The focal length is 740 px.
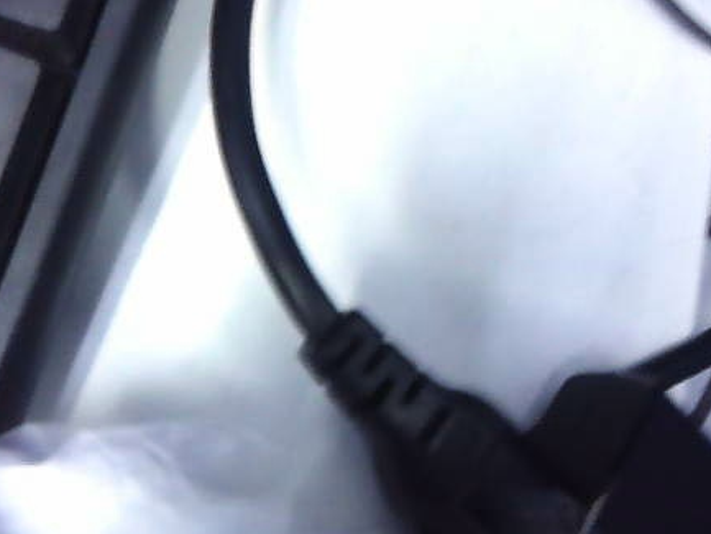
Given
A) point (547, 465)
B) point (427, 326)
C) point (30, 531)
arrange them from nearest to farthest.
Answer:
point (30, 531), point (547, 465), point (427, 326)

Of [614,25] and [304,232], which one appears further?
[614,25]

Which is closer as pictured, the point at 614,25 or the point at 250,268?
the point at 250,268

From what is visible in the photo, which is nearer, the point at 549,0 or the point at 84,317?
the point at 84,317

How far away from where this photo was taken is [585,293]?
15.5 cm

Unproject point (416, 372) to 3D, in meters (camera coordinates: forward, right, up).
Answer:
(0.111, 0.009, -0.015)

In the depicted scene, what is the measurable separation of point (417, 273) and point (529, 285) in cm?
2.4

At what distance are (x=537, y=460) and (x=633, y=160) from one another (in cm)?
7.6

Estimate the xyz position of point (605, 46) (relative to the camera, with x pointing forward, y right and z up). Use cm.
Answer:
(16.6, 5.5, 4.9)

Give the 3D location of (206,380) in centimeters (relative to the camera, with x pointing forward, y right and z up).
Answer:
(12.9, -2.6, -2.0)

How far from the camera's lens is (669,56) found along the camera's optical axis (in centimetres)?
17.1

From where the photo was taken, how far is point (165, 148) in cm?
13.1

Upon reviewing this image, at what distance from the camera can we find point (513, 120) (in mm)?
155

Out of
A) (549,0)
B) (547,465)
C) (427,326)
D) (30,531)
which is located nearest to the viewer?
(30,531)

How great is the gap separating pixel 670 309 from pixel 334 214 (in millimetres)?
76

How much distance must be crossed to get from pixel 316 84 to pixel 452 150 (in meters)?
0.030

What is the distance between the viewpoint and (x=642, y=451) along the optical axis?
11.3 cm

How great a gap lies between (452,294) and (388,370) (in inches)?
1.54

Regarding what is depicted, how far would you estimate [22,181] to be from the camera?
104 mm

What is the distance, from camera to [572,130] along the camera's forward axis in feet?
0.524

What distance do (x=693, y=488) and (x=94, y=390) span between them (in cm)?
9.5

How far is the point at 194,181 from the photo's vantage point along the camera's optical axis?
0.433ft

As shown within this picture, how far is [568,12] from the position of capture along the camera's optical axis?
16.4cm
